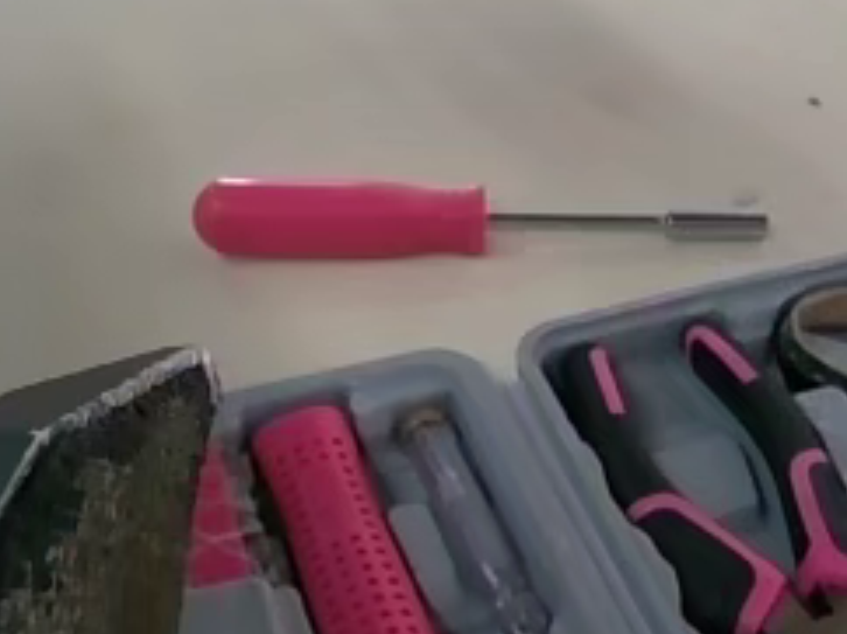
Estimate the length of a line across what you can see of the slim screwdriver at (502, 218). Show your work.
True span ≈ 17.7 cm
Edge pixels: (194, 218), (768, 218)
Apparent span = 768 − 194 = 574 px
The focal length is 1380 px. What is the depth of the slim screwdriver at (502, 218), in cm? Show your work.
Depth = focal length × true span ÷ apparent span = 1380 × 17.7 ÷ 574 = 42.6 cm
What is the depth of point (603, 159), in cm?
47.4
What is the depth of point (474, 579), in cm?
30.0
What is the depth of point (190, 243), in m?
0.42
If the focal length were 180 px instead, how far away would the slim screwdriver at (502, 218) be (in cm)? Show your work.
Depth = focal length × true span ÷ apparent span = 180 × 17.7 ÷ 574 = 5.6 cm
